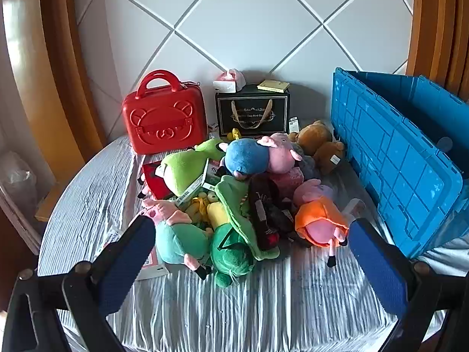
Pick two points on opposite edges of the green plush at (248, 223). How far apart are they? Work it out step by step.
Real size ≈ 19.2 cm
Endpoints: (225, 175), (265, 258)
Size in the image = √((265 - 225)² + (258 - 175)²) = 92 px
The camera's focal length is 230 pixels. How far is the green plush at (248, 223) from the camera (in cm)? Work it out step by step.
Distance = focal length · real size / size in the image = 230 · 19.2 / 92 = 48.0 cm
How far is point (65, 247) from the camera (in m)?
0.491
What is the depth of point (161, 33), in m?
0.795
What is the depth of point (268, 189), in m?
0.514
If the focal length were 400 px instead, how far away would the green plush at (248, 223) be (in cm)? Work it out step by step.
Distance = focal length · real size / size in the image = 400 · 19.2 / 92 = 83.5 cm
